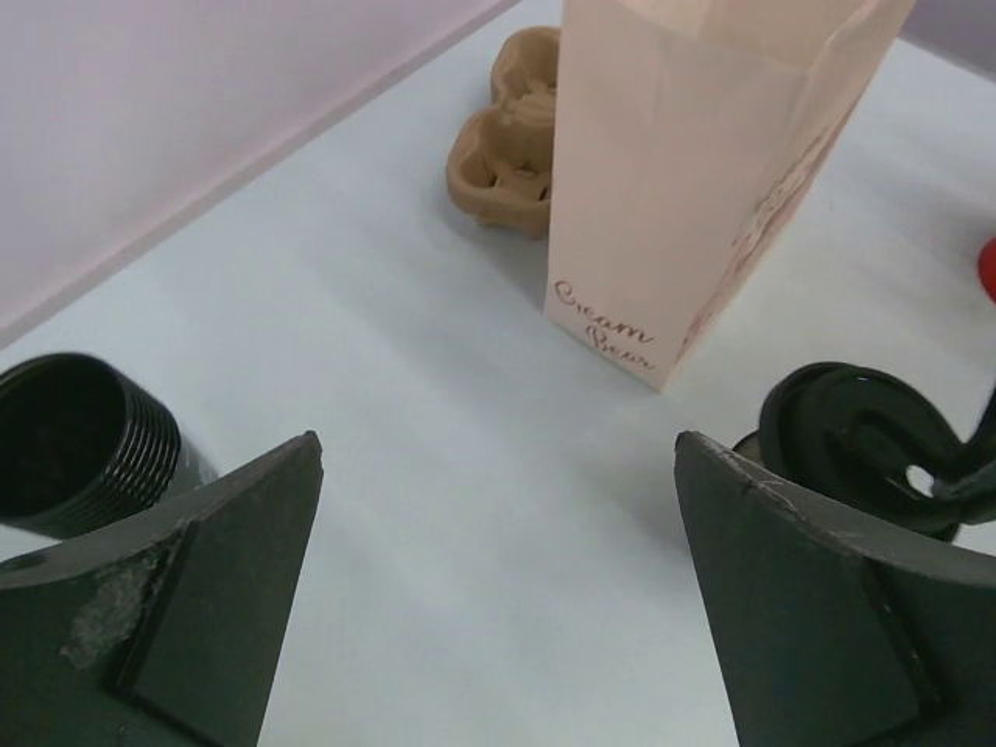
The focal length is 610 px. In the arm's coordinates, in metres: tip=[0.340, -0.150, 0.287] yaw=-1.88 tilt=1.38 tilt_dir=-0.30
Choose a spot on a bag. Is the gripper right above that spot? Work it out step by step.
Bag: pixel (704, 109)
Going straight down, the gripper lands at: (514, 608)
Offset right in the picture ≈ 0.085 m
Offset up in the picture ≈ 0.164 m
Picture right, in the arm's axes = (cos(yaw), sin(yaw)) = (cos(-1.88), sin(-1.88)) = (-0.304, -0.953)
Picture up, in the arm's axes = (-sin(yaw), cos(yaw)) = (0.953, -0.304)
Move = offset right × picture right + offset up × picture up = 0.085 × (-0.304, -0.953) + 0.164 × (0.953, -0.304) = (0.130, -0.131) m
New position = tip + move = (0.340, -0.150) + (0.130, -0.131) = (0.470, -0.281) m
Length of the move = √(0.130² + (-0.131)²) = 0.185 m
Lined up (within 0.02 m)? 0.185 ≥ 0.02, so no
